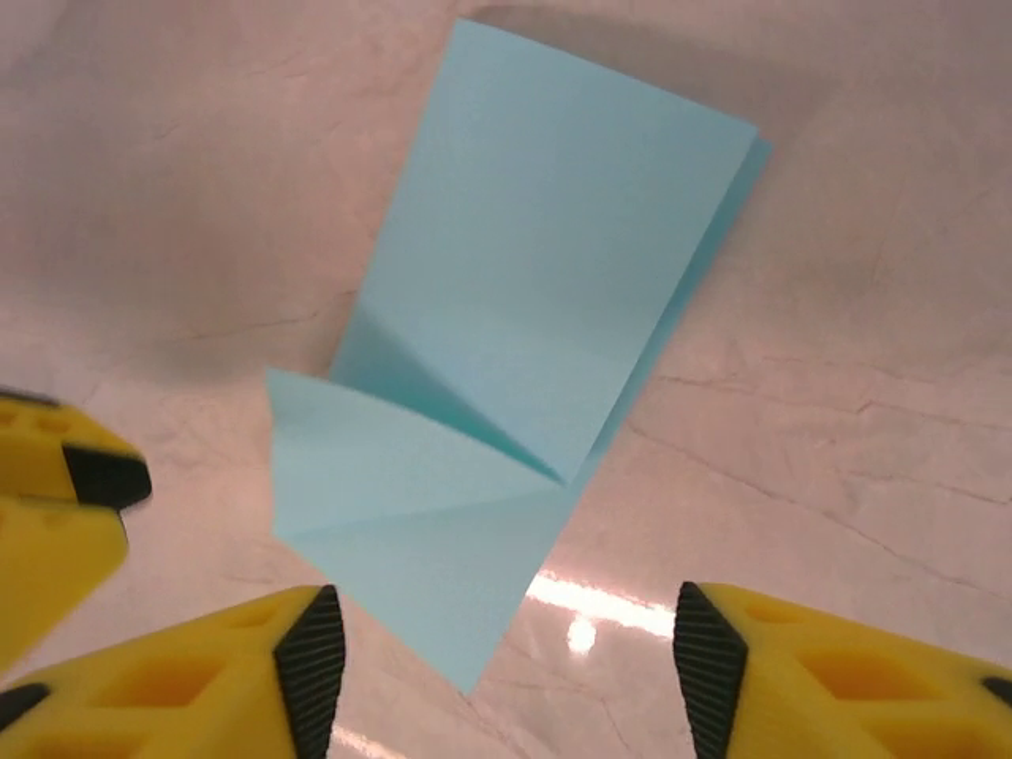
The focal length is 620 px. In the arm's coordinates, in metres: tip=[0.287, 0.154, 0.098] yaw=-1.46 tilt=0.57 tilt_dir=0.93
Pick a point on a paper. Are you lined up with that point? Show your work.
Paper: at (538, 301)
Where the gripper would land: (642, 483)
Gap right in the picture ≈ -0.030 m
Gap up in the picture ≈ 0.052 m
Picture right, in the arm's axes = (cos(yaw), sin(yaw)) = (cos(-1.46), sin(-1.46)) = (0.111, -0.994)
Picture up, in the arm's axes = (-sin(yaw), cos(yaw)) = (0.994, 0.111)
Move = gap right · picture right + gap up · picture up = -0.030 · (0.111, -0.994) + 0.052 · (0.994, 0.111) = (0.048, 0.036) m
New position = tip + move = (0.287, 0.154) + (0.048, 0.036) = (0.335, 0.190) m
Distance to move = √(0.048² + 0.036²) = 0.060 m
Lined up (within 0.02 m)? 0.060 ≥ 0.02, so no
